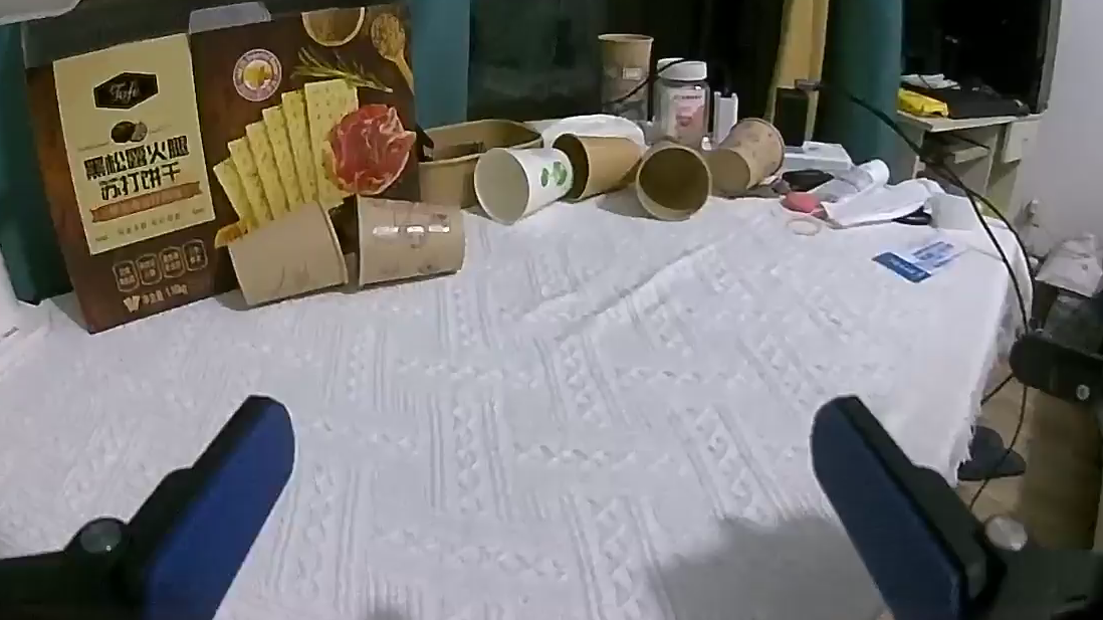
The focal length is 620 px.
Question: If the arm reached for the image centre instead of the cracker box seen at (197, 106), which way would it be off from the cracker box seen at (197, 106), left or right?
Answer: right

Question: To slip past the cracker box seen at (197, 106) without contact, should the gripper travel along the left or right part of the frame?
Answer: right

